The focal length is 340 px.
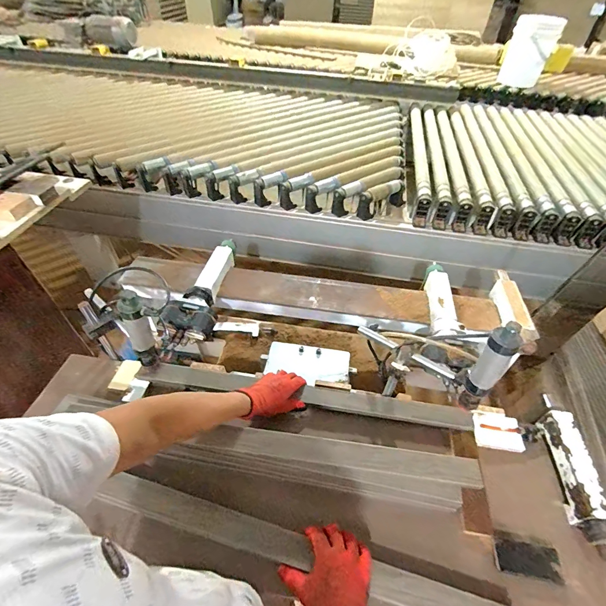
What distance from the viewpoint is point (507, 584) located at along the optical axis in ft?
1.87

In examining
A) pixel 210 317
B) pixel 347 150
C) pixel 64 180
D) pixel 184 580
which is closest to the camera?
pixel 184 580

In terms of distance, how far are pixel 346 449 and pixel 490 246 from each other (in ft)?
3.69

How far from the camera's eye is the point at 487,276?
1473mm

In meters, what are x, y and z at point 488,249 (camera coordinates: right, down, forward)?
(0.761, -0.219, 1.378)

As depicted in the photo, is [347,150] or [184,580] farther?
[347,150]

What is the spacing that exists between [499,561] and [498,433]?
0.746ft

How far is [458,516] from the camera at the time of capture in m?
0.63

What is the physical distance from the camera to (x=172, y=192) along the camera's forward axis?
4.837ft

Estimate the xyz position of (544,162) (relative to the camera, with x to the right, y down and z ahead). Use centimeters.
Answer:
(122.9, -71.7, 171.5)

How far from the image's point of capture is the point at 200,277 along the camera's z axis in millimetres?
1038

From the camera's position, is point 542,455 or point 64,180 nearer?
point 542,455

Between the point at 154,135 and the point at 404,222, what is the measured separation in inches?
78.22

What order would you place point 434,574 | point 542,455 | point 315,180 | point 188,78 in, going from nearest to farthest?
point 434,574, point 542,455, point 315,180, point 188,78

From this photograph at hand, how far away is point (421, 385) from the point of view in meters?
1.24

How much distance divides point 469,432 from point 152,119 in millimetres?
2598

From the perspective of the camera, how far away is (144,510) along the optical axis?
24.32 inches

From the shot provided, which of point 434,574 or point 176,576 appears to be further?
point 434,574

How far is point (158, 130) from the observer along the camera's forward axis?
2356 millimetres

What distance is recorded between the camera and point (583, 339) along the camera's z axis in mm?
1180

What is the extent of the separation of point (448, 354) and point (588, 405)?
715 millimetres

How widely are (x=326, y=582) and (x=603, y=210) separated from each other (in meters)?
1.56

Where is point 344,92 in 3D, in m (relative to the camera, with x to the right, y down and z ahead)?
(0.258, -1.295, 2.075)
